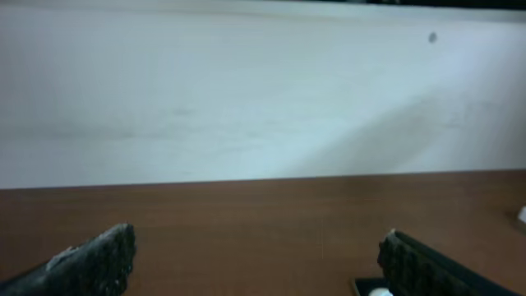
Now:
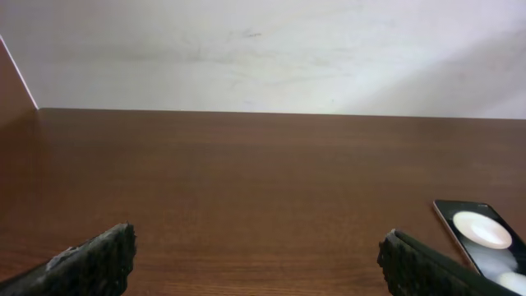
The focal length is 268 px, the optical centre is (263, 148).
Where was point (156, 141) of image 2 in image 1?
[83, 229]
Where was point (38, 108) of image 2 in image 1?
out of view
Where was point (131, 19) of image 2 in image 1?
[56, 100]
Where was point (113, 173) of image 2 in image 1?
hidden
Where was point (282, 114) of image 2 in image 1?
[219, 182]
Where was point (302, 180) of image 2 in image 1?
[233, 266]
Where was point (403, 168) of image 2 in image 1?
[328, 240]
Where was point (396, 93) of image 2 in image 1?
[323, 157]
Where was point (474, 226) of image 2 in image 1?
out of view
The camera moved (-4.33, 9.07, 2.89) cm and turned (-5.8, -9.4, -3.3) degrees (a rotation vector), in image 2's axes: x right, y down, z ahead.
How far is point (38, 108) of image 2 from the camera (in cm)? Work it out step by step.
Same point in image 1: out of view, so can't triangulate
Depth by eye ≈ 63.0 cm
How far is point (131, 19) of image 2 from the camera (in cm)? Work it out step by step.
Same point in image 1: (56, 100)
Lens distortion: small
With the camera's turn undone = (56, 100) rotated by (5.8, 9.4, 3.3) degrees = (118, 68)
Parallax in y = 68 - 19 = 49 px
Pixels from centre = 68 - 148 = -80 px
Depth = (focal length × move down - pixels from centre × move ahead) / parallax = (268 × 9.07 - (-80) × 2.89) / 49 = (2430.76 - (-231.2)) / 49 = 2661.96 / 49 = 54.3 cm
